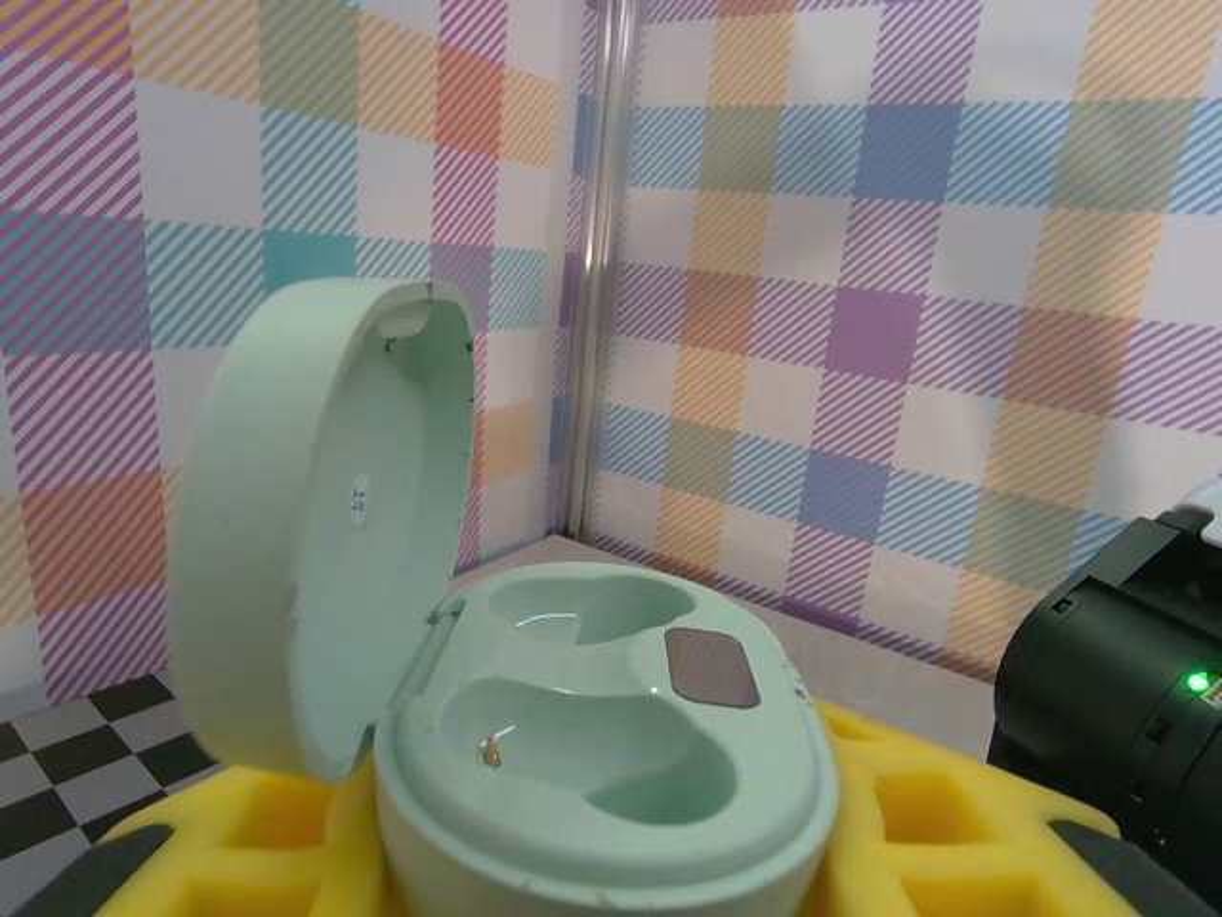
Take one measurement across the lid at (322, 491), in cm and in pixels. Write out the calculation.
Real size: about 4.2 cm
Opposite edges: (277, 769), (358, 279)
Size in pixels = sqrt((358 - 277)^2 + (769 - 279)^2) = 497 px
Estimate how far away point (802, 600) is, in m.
0.865
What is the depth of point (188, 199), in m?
0.525
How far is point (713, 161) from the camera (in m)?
0.837
